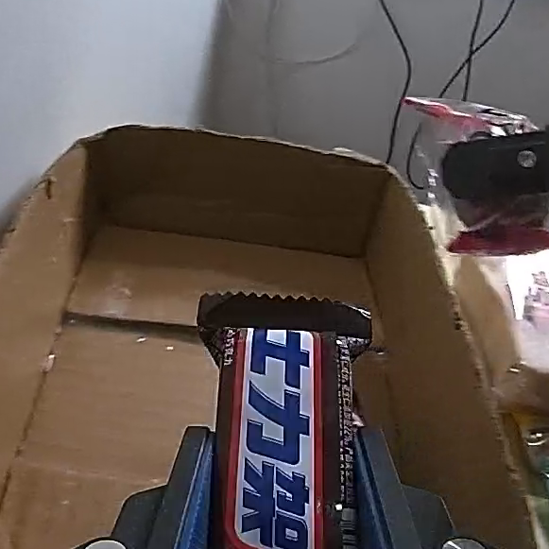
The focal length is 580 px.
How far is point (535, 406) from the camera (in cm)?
24.9
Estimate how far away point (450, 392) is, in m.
0.207
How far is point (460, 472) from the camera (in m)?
0.186
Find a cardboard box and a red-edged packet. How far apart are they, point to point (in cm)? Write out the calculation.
Cardboard box: pixel (77, 372), depth ≈ 23.5 cm
Red-edged packet: pixel (282, 542), depth ≈ 9.5 cm
Difference across the image ≈ 8.7 cm
Depth difference = 23.5 − 9.5 = 14.0 cm
Straight-line distance = √(difference across the image² + depth difference²) = √(8.7² + 14.0²) = 16.5 cm
